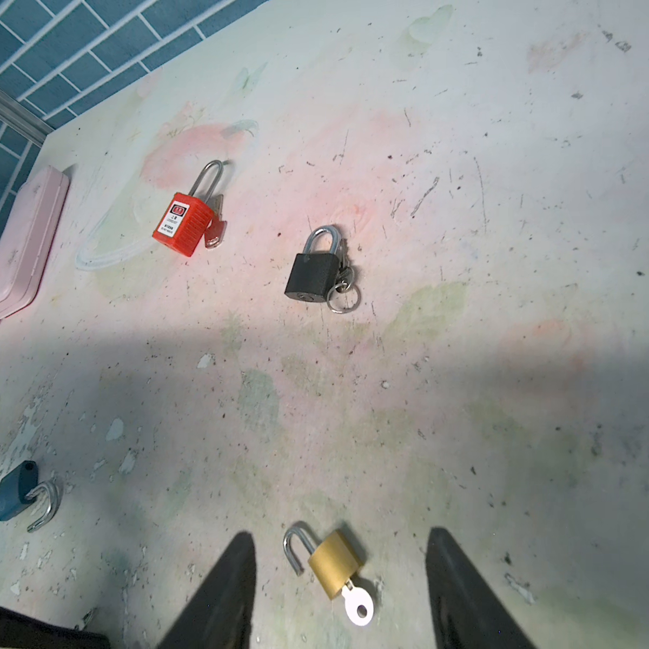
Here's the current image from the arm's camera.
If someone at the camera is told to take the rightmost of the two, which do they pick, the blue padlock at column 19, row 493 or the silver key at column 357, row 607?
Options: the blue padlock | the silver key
the silver key
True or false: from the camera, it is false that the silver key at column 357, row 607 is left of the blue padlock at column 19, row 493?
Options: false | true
true
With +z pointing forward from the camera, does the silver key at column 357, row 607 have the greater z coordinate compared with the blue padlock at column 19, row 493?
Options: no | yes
no
